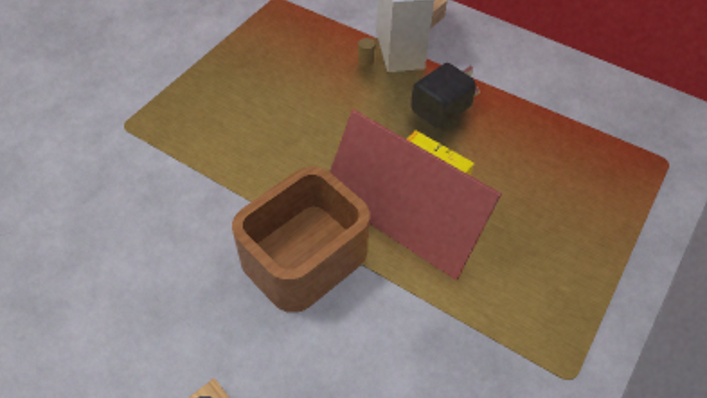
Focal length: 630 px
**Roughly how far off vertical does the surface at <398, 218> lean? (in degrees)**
30

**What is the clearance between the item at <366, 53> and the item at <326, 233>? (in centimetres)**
17.2

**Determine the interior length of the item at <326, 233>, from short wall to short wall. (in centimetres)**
7.2

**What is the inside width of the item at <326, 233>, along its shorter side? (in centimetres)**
5.7

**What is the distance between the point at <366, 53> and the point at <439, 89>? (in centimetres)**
9.6

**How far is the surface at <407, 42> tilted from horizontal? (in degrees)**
90

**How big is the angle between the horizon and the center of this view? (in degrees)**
54

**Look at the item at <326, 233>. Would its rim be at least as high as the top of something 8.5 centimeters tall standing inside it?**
No.

